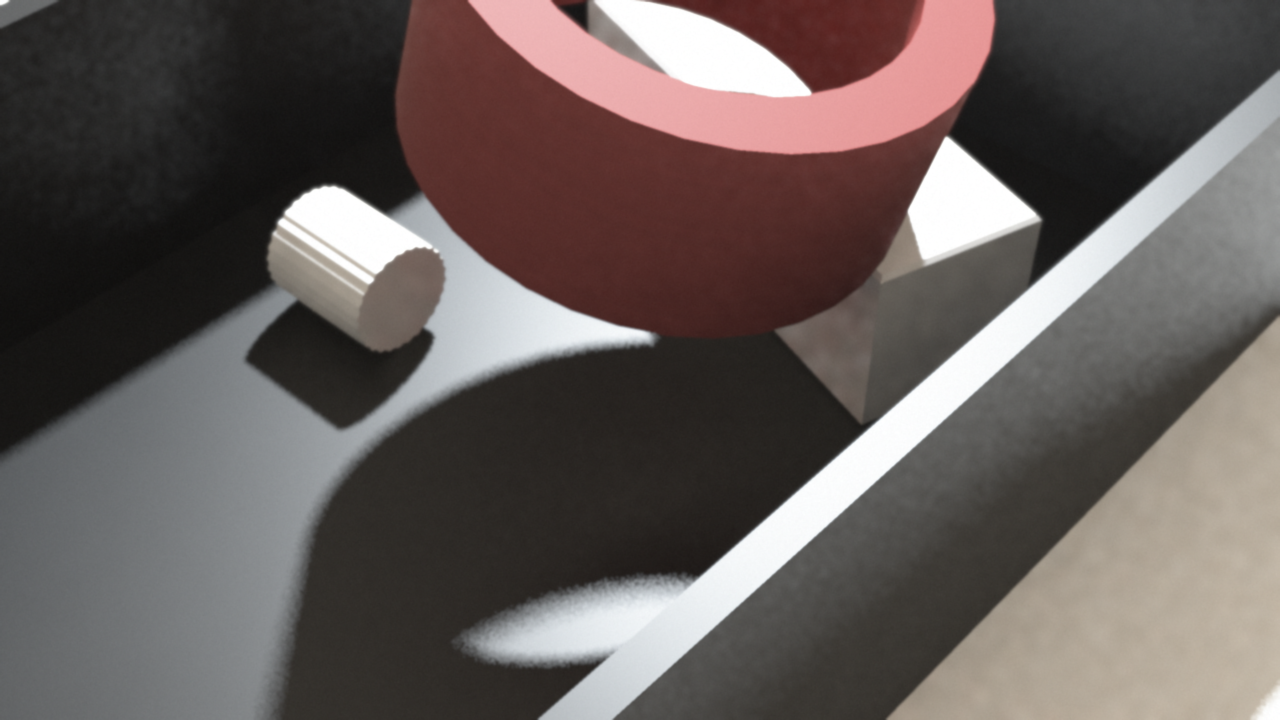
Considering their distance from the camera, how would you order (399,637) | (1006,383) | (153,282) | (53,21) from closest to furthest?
(1006,383) < (399,637) < (53,21) < (153,282)

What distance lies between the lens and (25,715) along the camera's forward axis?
32.3 centimetres

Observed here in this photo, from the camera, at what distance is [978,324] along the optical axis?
375 millimetres

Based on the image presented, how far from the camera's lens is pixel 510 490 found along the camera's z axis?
36.3 cm

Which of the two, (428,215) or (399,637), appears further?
(428,215)

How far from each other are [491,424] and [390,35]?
4.36 inches

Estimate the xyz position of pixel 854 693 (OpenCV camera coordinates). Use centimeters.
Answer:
(3.6, 5.6, 30.8)

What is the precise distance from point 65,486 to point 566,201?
4.93 inches

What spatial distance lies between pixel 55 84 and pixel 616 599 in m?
0.152

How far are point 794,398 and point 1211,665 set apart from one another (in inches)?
3.86

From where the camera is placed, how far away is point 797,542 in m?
0.259

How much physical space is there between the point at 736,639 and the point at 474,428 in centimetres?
13.0

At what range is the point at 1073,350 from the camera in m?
0.309

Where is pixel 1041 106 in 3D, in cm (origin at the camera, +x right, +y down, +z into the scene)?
(9.4, -6.0, 43.2)

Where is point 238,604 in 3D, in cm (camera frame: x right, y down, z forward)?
(-7.4, 4.5, 34.2)

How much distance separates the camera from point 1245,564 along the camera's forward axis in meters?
0.355

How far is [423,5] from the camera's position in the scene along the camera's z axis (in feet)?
1.047

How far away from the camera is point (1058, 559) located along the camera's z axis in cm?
35.6

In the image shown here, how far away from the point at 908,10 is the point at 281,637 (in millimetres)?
162

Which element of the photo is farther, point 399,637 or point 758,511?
point 758,511

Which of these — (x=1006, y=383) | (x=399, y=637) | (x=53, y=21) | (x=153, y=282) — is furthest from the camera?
(x=153, y=282)

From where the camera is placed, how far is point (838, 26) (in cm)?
36.4

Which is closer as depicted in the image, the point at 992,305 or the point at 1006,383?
the point at 1006,383
